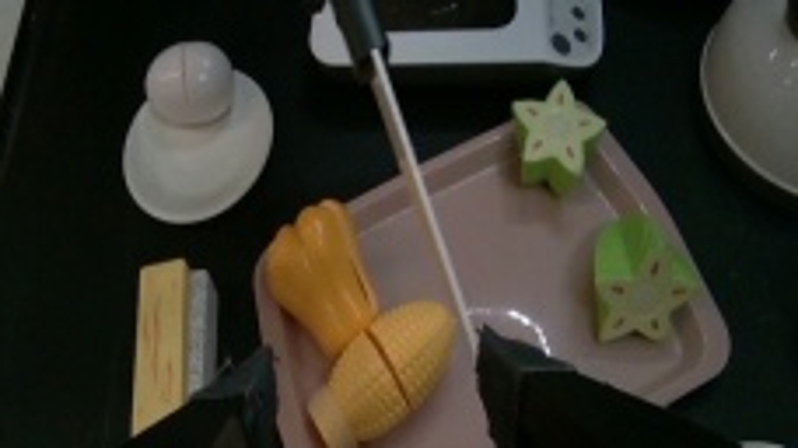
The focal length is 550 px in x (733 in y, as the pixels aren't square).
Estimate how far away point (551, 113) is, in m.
0.297
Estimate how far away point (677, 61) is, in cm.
34.2
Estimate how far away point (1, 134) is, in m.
0.376
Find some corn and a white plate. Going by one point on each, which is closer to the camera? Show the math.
Corn: pixel (386, 379), depth ≈ 24.5 cm
White plate: pixel (176, 155), depth ≈ 34.4 cm
Compare the depths: 24.5 < 34.4
Answer: corn
